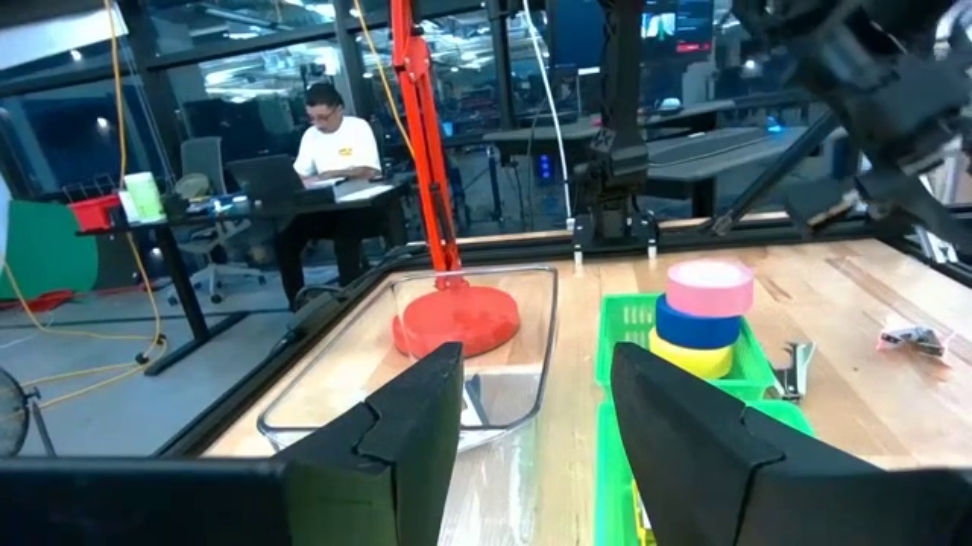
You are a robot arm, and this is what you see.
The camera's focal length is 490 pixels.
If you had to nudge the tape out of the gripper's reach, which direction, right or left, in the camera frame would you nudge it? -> Right
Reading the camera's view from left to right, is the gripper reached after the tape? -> No
